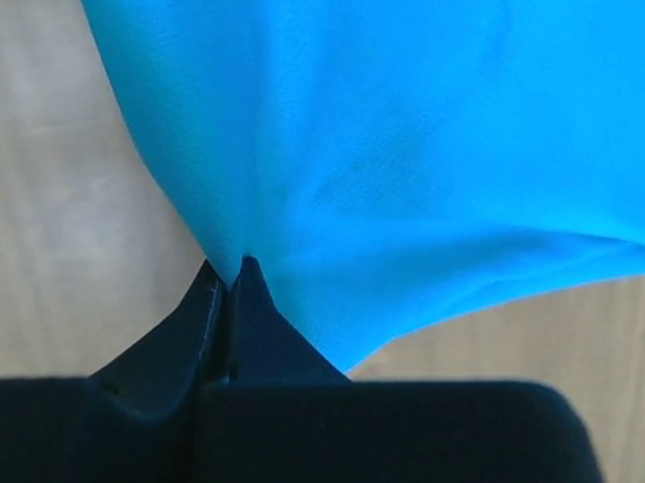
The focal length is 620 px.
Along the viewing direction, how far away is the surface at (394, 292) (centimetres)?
19.4 centimetres

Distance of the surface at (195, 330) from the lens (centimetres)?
9.9 centimetres

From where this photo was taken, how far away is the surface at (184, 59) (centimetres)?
14.9 centimetres

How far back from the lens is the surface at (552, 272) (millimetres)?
205 millimetres

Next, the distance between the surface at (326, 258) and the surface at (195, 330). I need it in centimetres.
9.0 centimetres

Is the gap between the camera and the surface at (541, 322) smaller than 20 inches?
Yes

